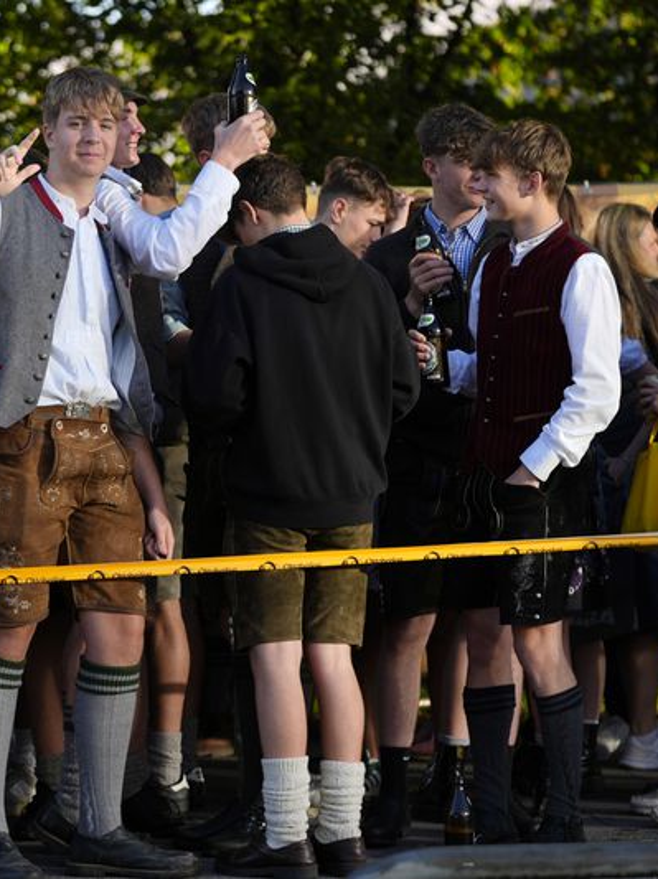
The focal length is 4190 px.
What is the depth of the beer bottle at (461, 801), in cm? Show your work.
Opposite edges: (460, 748), (460, 844)
Physical size ≈ 28.7 cm
Size in the image = 844 − 748 = 96 px
Distance = focal length × physical size / size in the image = 4190 × 28.7 / 96 = 1252.6 cm
